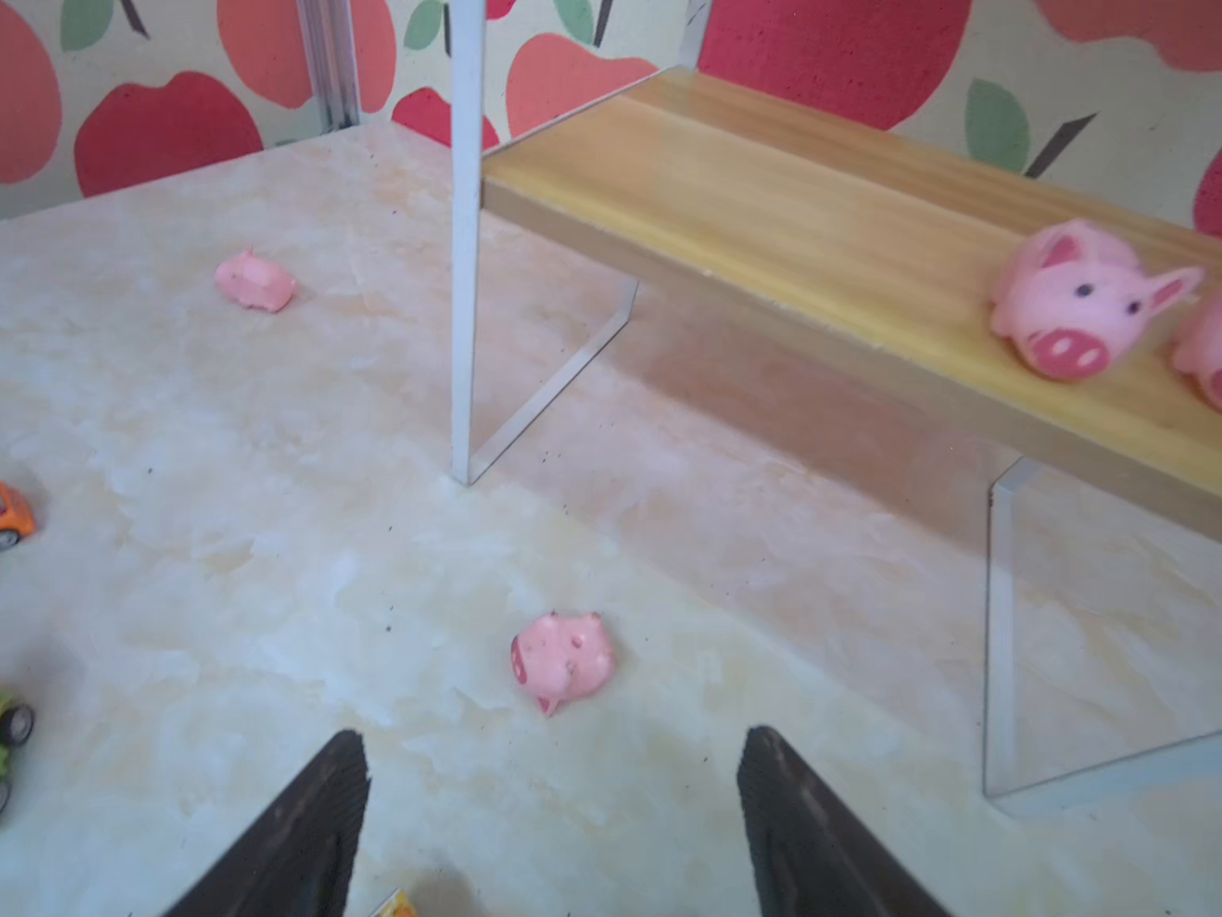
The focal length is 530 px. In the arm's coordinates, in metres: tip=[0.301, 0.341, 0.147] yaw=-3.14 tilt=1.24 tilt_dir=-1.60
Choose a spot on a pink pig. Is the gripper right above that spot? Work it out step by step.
Pink pig: pixel (1075, 294)
Going straight down, the gripper lands at: (505, 881)
Offset right in the picture: about 0.131 m
Offset up in the picture: about 0.092 m
Picture right, in the arm's axes = (cos(yaw), sin(yaw)) = (cos(-3.14), sin(-3.14)) = (-1.000, -0.002)
Picture up, in the arm's axes = (-sin(yaw), cos(yaw)) = (0.002, -1.000)
Move = offset right * picture right + offset up * picture up = 0.131 * (-1.000, -0.002) + 0.092 * (0.002, -1.000) = (-0.131, -0.092) m
Goal = tip + move = (0.301, 0.341) + (-0.131, -0.092) = (0.170, 0.249) m
Length of the move = sqrt((-0.131)^2 + (-0.092)^2) = 0.160 m
Lined up (within 0.02 m)? 0.160 >= 0.02, so no
